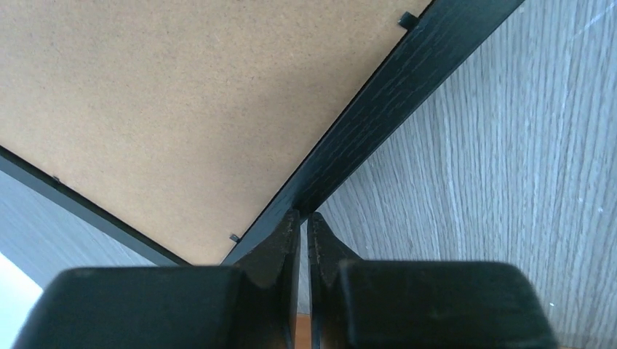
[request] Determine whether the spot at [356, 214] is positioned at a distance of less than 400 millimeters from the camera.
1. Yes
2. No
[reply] 1
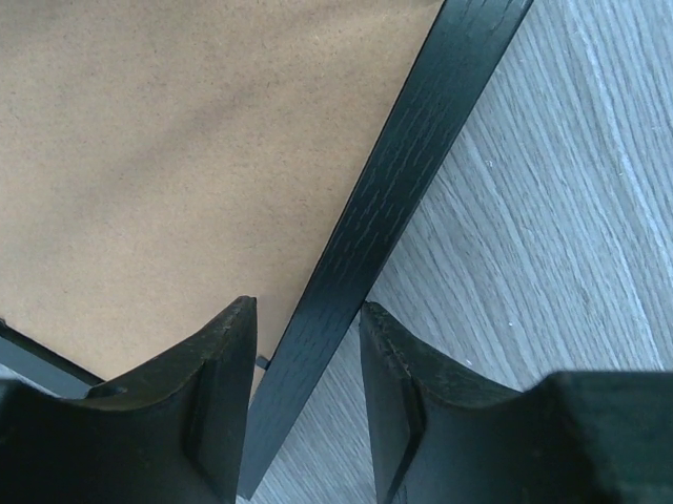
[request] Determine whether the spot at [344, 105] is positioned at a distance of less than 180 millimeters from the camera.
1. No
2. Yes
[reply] 2
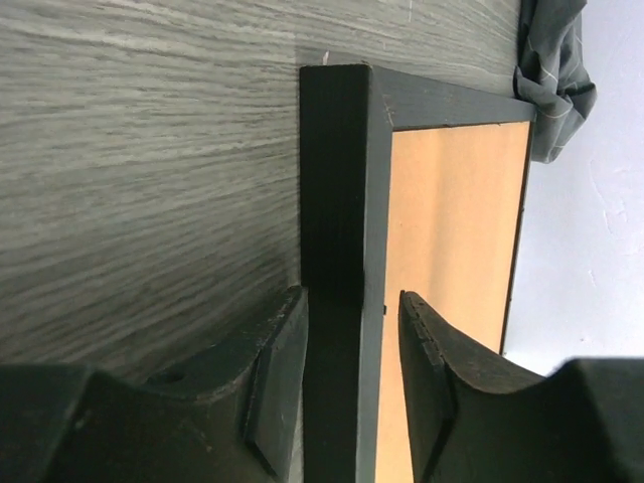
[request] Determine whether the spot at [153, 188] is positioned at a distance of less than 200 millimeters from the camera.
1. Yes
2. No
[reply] 1
